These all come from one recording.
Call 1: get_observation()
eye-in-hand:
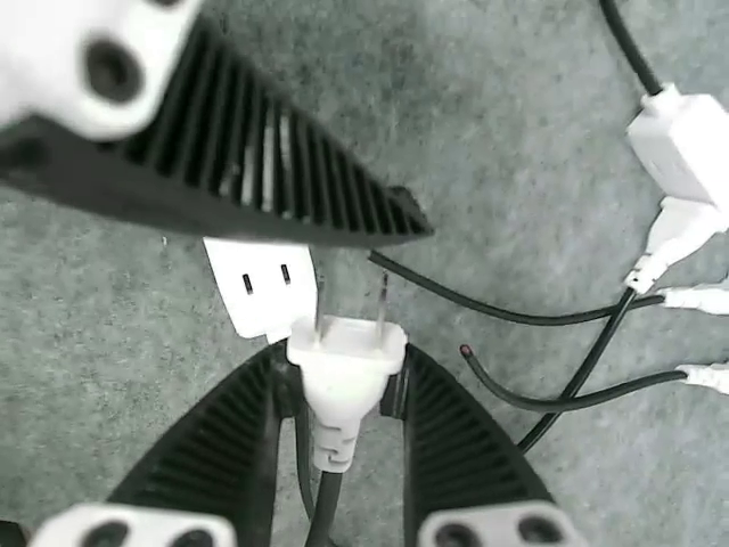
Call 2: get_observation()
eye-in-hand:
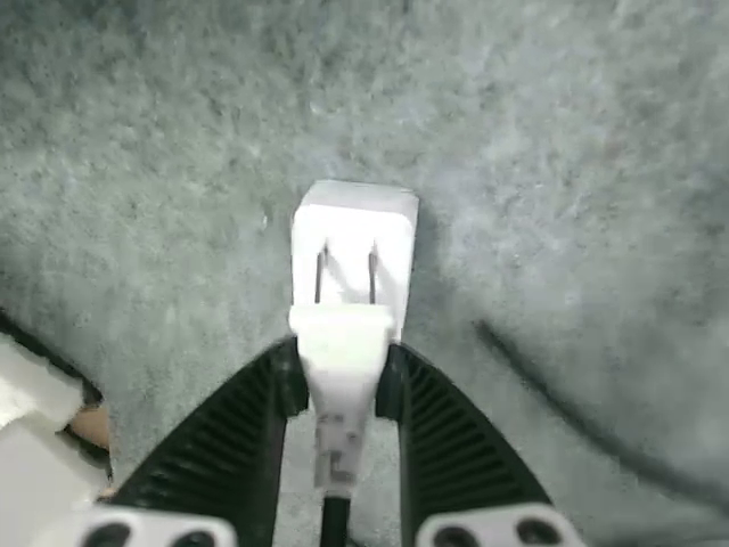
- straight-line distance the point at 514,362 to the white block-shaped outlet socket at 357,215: 7 cm
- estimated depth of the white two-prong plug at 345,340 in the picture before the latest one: 11 cm
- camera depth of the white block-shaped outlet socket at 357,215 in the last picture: 12 cm
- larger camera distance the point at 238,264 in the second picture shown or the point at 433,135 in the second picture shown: the point at 238,264 in the second picture shown
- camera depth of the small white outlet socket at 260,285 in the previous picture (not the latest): 16 cm
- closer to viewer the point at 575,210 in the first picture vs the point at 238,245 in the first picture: the point at 238,245 in the first picture
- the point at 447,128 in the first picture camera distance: 18 cm
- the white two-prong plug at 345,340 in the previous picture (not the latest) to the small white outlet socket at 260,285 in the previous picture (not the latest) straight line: 6 cm
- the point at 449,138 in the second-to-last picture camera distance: 18 cm
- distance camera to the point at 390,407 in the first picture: 11 cm
